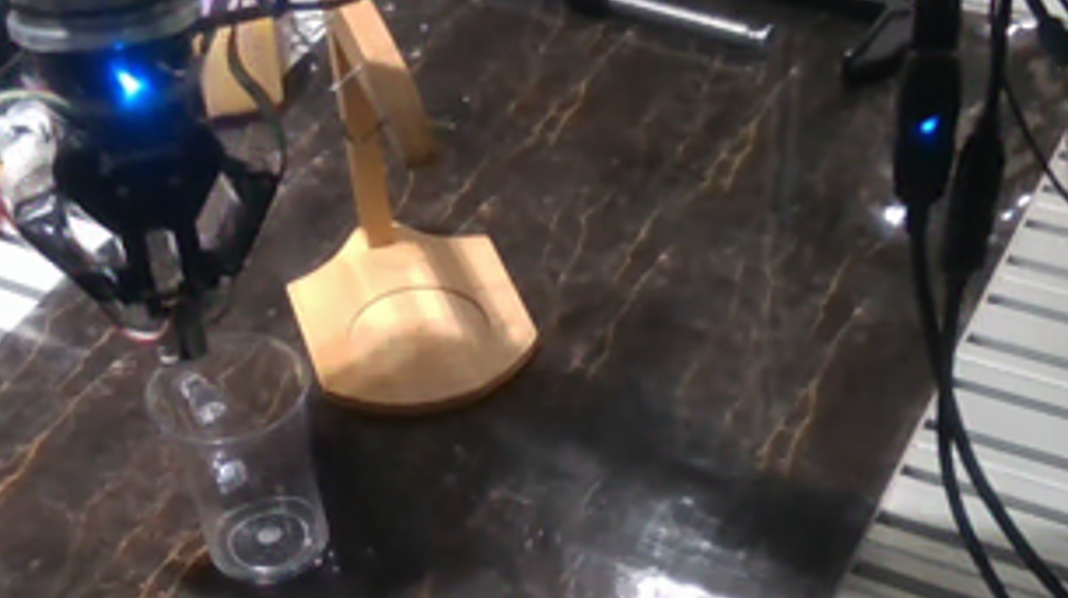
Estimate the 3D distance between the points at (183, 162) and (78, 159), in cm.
5.0
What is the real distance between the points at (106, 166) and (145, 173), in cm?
1.8
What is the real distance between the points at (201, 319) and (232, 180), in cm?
7.7
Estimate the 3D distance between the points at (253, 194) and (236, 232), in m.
0.02
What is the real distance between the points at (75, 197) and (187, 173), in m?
0.06
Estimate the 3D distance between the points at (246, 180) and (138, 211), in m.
0.06
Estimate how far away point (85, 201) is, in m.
0.79
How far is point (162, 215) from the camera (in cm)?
80.3
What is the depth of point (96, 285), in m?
0.81
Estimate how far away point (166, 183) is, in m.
0.79
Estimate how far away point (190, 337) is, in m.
0.84
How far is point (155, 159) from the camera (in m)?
0.79
